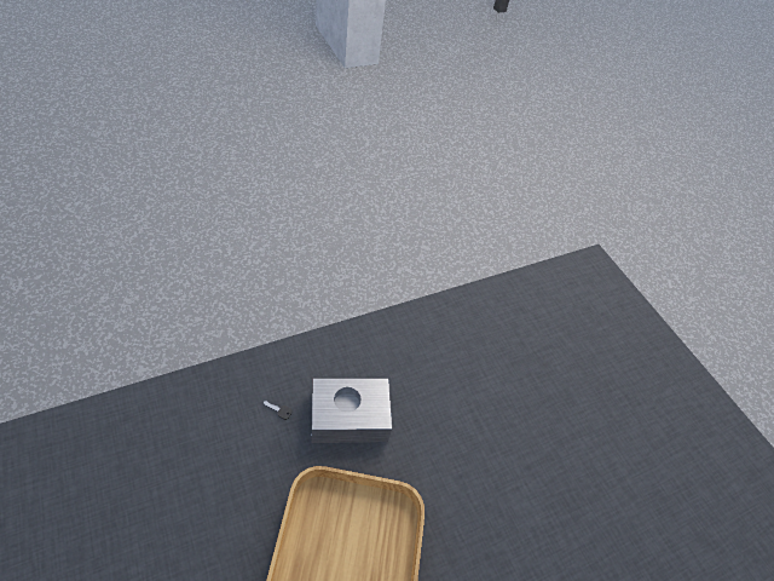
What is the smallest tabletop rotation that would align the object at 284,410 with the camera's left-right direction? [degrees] 25
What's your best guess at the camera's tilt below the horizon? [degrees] 52
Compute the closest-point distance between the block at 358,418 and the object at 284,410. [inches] 1
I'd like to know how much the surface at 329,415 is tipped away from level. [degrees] 0
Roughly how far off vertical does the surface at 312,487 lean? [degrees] 89
